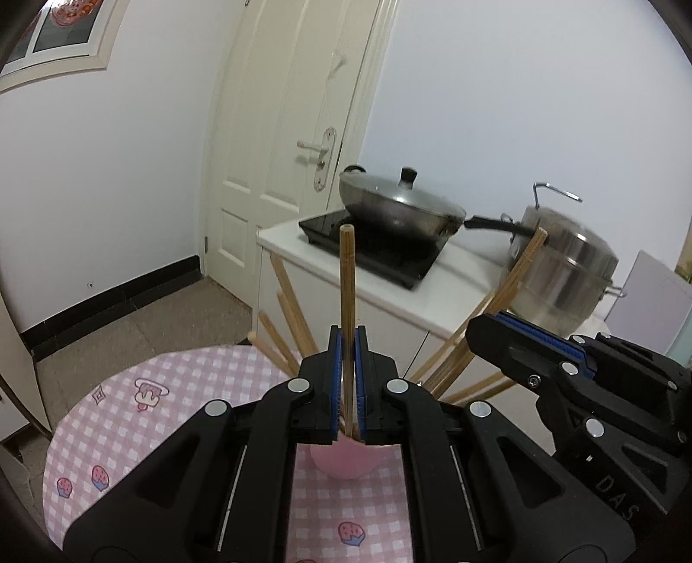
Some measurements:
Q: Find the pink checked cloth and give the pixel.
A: (173, 399)
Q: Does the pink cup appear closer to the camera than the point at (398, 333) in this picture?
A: Yes
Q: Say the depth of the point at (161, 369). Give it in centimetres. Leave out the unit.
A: 27.3
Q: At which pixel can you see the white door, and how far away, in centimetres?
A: (299, 130), 95.0 centimeters
